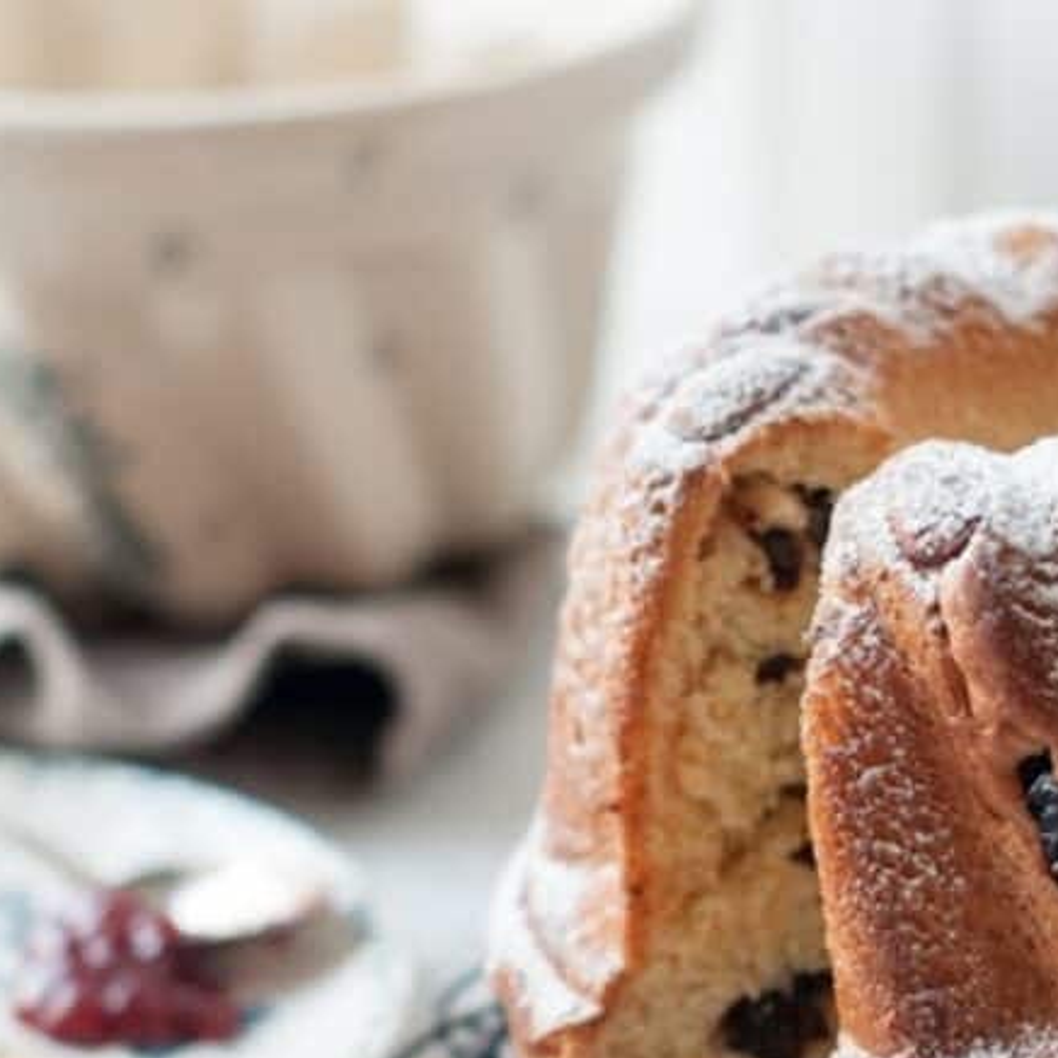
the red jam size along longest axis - 4.0 cm
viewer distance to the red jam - 86.8 cm
